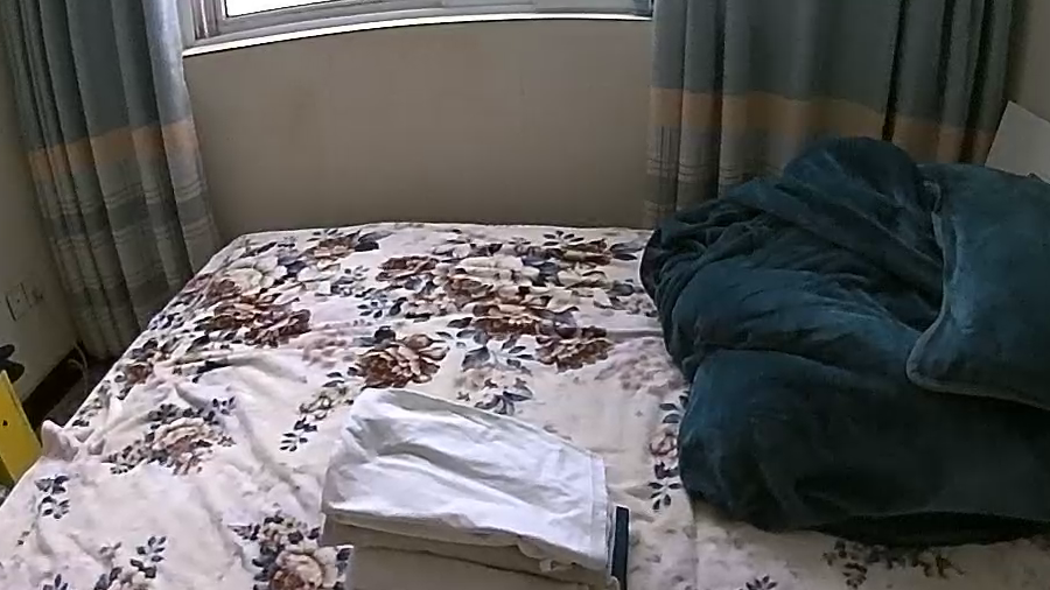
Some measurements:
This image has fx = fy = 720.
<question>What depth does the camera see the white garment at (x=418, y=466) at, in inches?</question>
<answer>32.4 in.</answer>
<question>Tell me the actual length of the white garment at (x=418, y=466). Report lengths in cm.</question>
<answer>32.6 cm.</answer>
